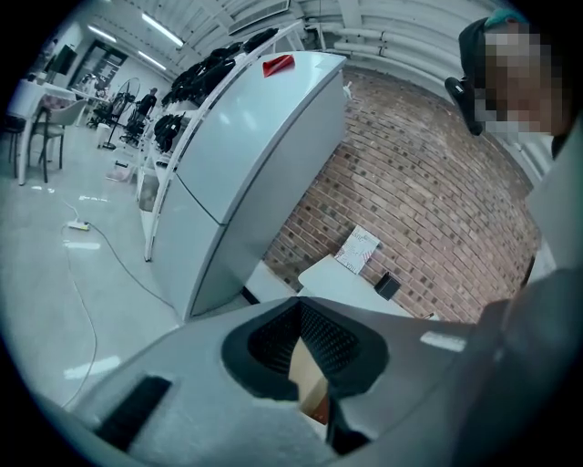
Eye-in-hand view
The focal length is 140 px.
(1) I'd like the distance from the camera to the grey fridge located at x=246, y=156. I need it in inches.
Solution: Around 16.5 inches.
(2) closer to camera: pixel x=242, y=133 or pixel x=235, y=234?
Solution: Pixel x=242, y=133.
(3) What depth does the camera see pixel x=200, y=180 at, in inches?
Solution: Around 19.1 inches.
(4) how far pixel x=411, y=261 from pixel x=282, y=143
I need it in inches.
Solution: Around 38.3 inches.
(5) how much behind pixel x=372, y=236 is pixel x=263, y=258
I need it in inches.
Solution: Around 12.0 inches.
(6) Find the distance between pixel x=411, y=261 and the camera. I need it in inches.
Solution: Around 28.0 inches.
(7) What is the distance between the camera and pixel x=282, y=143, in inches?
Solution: Around 17.9 inches.
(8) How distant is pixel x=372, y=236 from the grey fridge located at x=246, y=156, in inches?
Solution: Around 30.9 inches.
